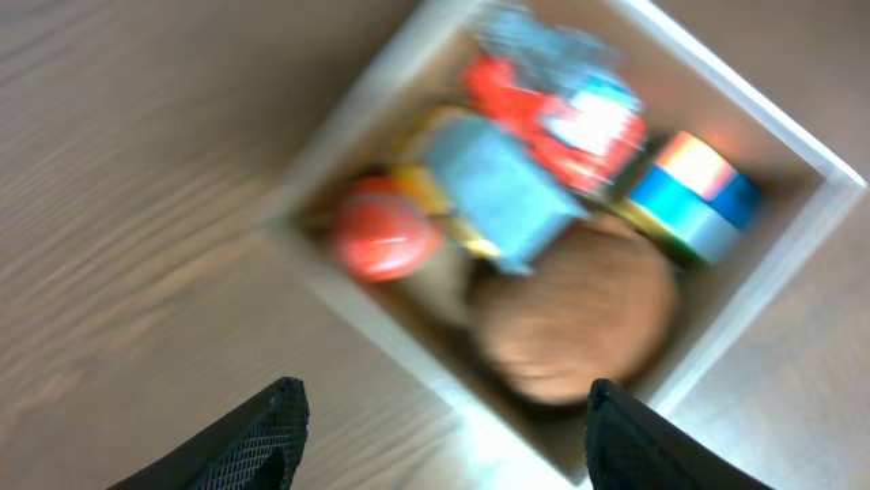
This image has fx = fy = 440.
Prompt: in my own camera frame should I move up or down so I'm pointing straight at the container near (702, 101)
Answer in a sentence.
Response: The gripper, to aim squarely at the container near (702, 101), must move in the image up.

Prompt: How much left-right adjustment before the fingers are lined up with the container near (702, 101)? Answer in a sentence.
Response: Laterally, the container near (702, 101) lies away from the gripper tips by 13.8 cm to the right.

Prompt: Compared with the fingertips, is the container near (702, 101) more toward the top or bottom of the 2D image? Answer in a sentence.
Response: The container near (702, 101) is nearer the top of the 2D image than the fingertips.

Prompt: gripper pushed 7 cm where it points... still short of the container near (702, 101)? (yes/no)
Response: Yes

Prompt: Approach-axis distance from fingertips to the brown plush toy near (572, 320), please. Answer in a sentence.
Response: Along the gripper's pointing direction, the brown plush toy near (572, 320) lies ahead of the fingertips by 11.1 cm.

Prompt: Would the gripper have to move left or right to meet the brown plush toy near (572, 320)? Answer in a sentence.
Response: To bring the tool in line with the brown plush toy near (572, 320), nudge it right.

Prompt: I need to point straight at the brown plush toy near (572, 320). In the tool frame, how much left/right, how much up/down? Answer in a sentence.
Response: The alignment correction needed for the brown plush toy near (572, 320) in the gripper's frame is 6.8 cm to the right and 5.8 cm down.

